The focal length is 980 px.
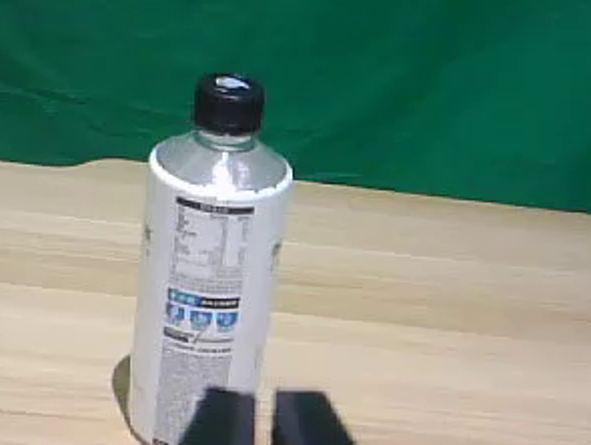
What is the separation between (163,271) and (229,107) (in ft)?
0.267

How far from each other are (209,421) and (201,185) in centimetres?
31.4

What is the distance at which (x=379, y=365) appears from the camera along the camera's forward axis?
585 mm

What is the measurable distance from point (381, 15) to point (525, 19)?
134 mm

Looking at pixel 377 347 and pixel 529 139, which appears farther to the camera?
pixel 529 139

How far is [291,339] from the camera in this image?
59.4 cm

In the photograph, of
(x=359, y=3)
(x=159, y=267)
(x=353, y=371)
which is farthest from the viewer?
(x=359, y=3)

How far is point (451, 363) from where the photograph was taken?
598 millimetres

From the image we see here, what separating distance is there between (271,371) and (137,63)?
1.496 ft

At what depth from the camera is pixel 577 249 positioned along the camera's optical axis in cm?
75.6

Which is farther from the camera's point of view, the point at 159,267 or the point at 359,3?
the point at 359,3

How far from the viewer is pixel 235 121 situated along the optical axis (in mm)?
418

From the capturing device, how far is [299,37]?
0.934m

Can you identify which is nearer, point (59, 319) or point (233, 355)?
point (233, 355)

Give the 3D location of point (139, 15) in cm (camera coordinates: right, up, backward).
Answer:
(-14.4, 19.1, -90.9)

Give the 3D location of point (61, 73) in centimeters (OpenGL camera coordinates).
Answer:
(-22.1, 14.1, -92.6)

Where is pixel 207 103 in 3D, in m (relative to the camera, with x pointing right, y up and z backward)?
(-0.038, 0.051, -0.419)

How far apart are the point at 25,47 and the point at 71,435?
0.519 meters

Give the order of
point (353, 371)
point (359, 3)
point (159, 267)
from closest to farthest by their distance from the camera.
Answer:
point (159, 267) → point (353, 371) → point (359, 3)

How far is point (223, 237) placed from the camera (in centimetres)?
42.5

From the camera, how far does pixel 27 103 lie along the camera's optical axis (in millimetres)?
938

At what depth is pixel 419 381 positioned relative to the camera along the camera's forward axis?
57.7cm

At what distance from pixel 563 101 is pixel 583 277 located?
29.5 cm
